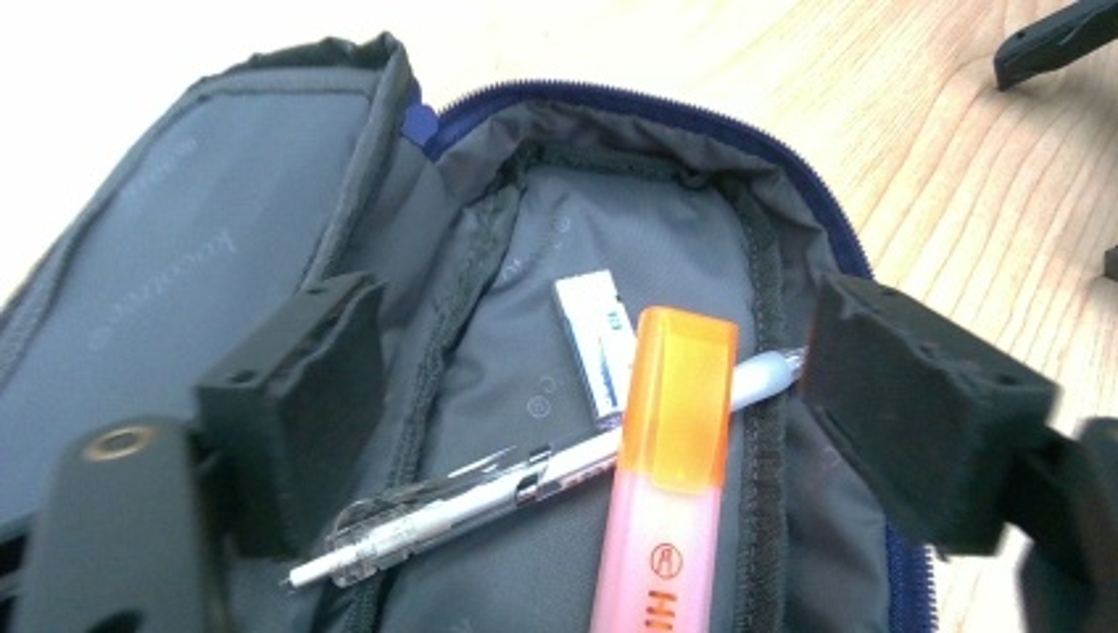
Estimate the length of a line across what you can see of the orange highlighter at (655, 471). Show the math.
True span ≈ 2.4 cm
Edge pixels: (615, 467), (723, 480)
Span in pixels = sqrt((723 - 615)^2 + (480 - 467)^2) = 109 px
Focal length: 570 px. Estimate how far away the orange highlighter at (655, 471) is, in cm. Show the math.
Depth = focal length * true span / span in pixels = 570 * 2.4 / 109 = 12.6 cm
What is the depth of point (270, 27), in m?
0.235
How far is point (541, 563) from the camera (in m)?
0.143
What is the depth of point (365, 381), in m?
0.095
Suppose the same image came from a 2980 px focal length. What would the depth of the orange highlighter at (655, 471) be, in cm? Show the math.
Depth = focal length * true span / span in pixels = 2980 * 2.4 / 109 = 65.6 cm
